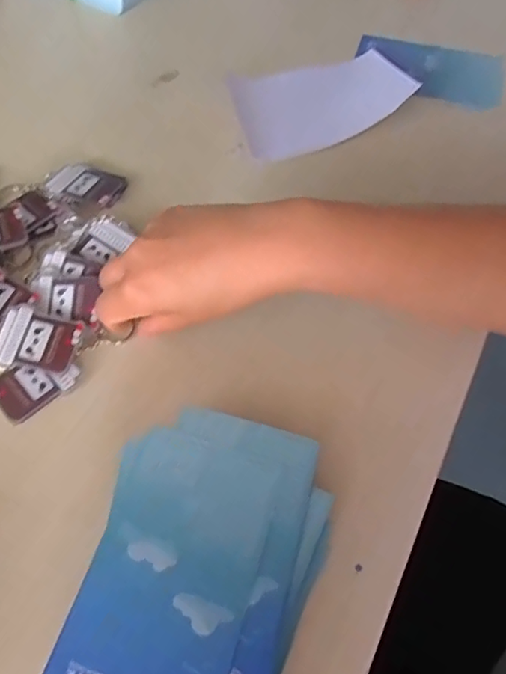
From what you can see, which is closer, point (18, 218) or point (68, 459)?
point (68, 459)

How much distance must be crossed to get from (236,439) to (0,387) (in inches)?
6.04

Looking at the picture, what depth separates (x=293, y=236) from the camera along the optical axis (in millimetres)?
277

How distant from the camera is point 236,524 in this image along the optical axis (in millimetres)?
280

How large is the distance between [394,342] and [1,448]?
0.798 ft

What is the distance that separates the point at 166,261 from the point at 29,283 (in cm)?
13.2

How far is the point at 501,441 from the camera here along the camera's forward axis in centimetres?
115.7

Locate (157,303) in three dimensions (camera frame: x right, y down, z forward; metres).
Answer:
(-0.051, -0.018, 0.288)

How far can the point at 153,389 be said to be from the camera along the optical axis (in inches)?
13.68

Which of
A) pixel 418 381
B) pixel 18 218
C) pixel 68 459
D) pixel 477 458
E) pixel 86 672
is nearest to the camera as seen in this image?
pixel 86 672

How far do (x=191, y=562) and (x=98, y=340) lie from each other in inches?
6.10

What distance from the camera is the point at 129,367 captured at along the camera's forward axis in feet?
1.143

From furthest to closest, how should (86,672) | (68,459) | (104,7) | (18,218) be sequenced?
1. (104,7)
2. (18,218)
3. (68,459)
4. (86,672)

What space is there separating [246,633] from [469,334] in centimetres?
20.5

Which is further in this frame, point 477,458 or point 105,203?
point 477,458

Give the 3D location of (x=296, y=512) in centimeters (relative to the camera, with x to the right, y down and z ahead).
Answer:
(2.1, 9.1, 28.6)

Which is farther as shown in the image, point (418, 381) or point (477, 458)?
point (477, 458)

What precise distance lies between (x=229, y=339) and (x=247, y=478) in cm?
10.1

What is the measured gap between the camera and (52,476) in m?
0.310

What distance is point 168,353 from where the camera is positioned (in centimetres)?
35.7

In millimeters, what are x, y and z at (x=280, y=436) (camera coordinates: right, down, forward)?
(14, 55, 306)

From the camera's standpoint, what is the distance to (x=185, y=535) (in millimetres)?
276

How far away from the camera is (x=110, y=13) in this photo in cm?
56.5
